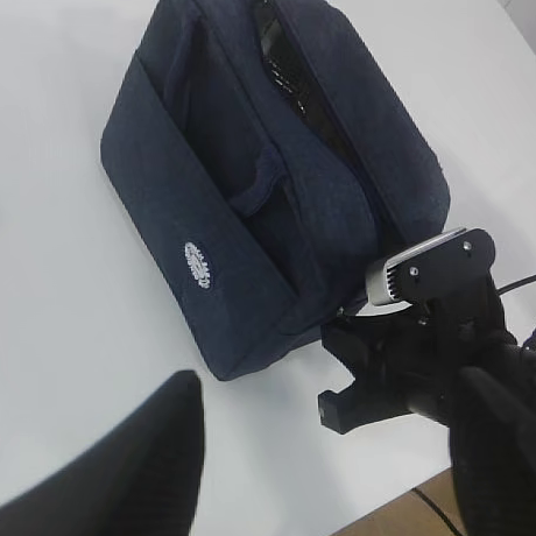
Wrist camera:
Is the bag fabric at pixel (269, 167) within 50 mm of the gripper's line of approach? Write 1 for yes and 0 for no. 1
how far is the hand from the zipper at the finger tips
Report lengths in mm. 270
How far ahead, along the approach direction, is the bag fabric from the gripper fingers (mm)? 193
